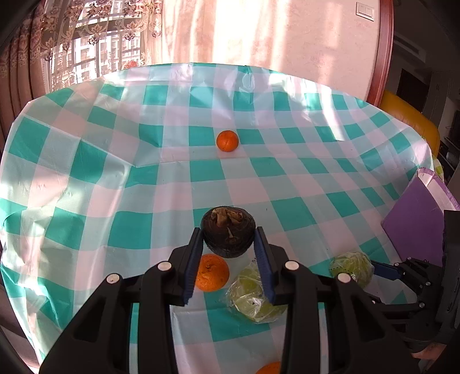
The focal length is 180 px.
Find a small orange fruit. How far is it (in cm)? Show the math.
Pixel: (227, 142)
Opposite edges: (216, 140), (238, 140)
Size in the image = 238 - 216 = 22 px
True size: about 4.3 cm
Distance from the camera = focal length * true size / size in the image = 180 * 4.3 / 22 = 35.2 cm
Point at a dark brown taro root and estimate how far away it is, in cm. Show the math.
Pixel: (227, 227)
Opposite edges: (223, 257), (230, 206)
Size in the image = sqrt((230 - 223)^2 + (257 - 206)^2) = 51 px
True size: about 3.5 cm
Distance from the camera = focal length * true size / size in the image = 180 * 3.5 / 51 = 12.4 cm
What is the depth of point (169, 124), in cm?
35.7
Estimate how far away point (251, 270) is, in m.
0.15
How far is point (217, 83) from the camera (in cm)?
38.1
